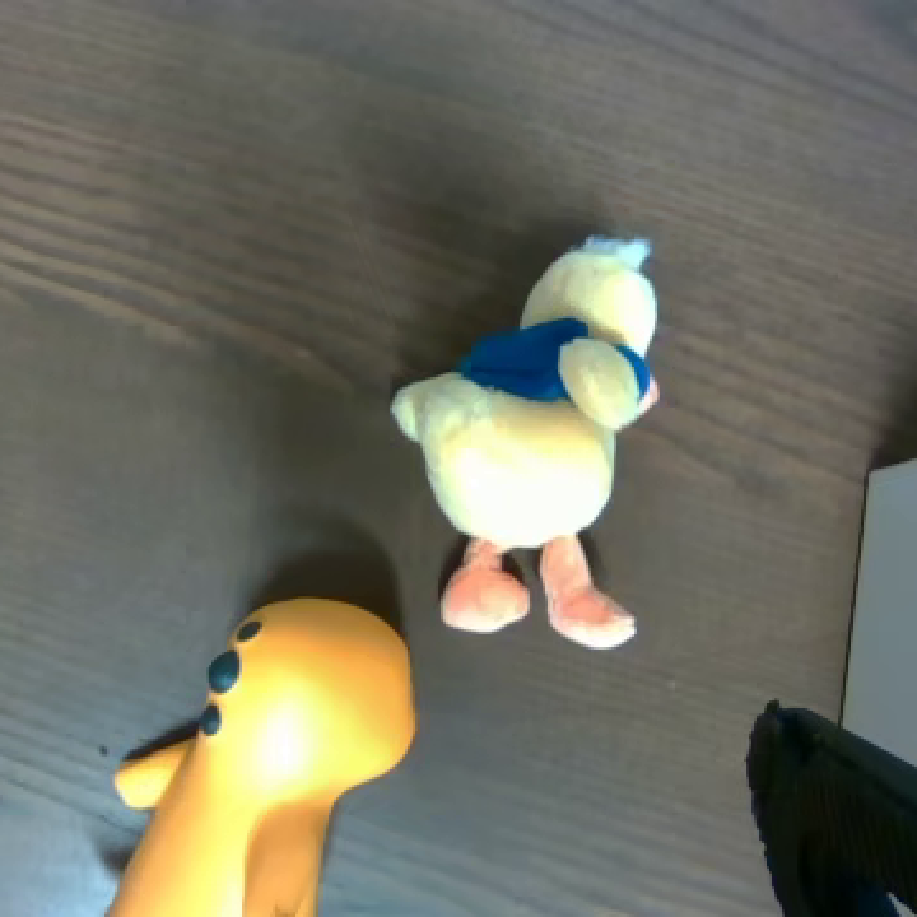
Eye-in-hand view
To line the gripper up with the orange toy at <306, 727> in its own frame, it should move 0.014 m left and 0.107 m down.
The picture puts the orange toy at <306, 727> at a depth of 0.245 m.
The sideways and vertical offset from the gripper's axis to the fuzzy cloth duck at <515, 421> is 0.052 m right and 0.035 m down.
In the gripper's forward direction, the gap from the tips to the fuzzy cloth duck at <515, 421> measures 0.176 m.
